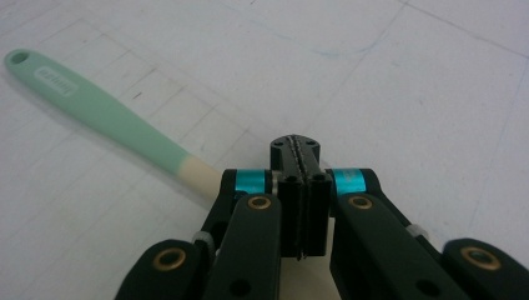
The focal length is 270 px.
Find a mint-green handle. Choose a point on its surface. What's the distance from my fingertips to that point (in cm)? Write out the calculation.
Where the fingertips would meet: at (285, 165), depth ≈ 11.2 cm
Mint-green handle: at (66, 90), depth ≈ 12.5 cm
Ahead = object depth − fingertip depth = 12.5 − 11.2 = 1.3 cm
Right of the fingertips ≈ -10.0 cm
Down from the fingertips ≈ -3.4 cm
Straight-line distance = √(ahead² + right² + down²) = √(1.3² + (-10.0)² + (-3.4)²) = 10.6 cm
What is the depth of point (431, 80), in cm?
13.8
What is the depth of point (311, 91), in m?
0.131
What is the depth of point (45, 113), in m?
0.120
